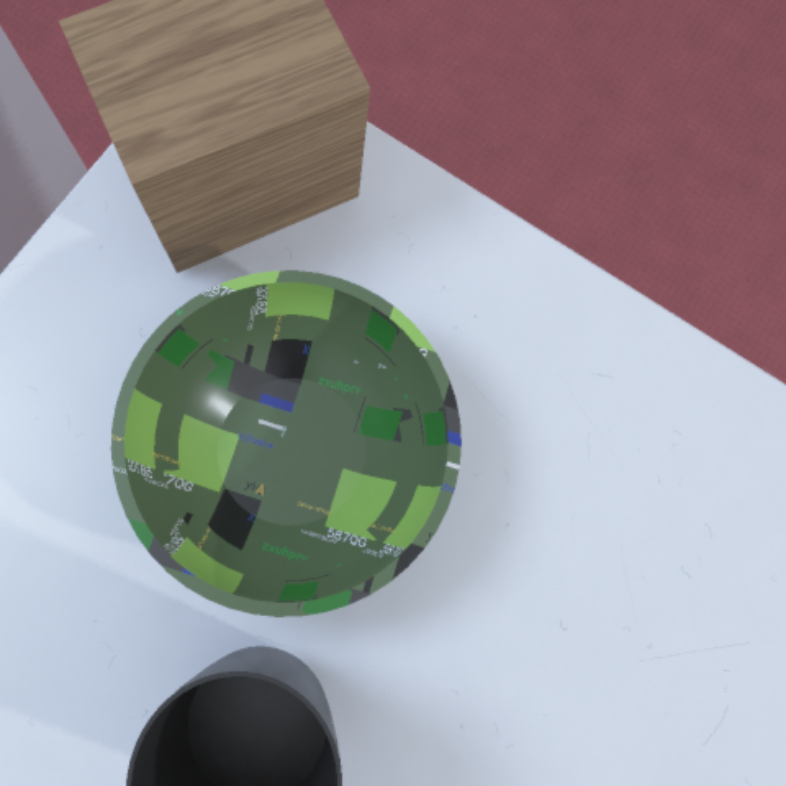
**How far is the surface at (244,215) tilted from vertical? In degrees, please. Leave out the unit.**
0

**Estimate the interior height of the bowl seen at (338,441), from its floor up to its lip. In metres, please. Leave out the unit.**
0.041

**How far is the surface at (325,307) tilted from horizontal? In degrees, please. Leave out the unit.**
66

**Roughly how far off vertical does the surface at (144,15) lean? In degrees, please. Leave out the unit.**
90

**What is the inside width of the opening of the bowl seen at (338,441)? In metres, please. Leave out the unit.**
0.118

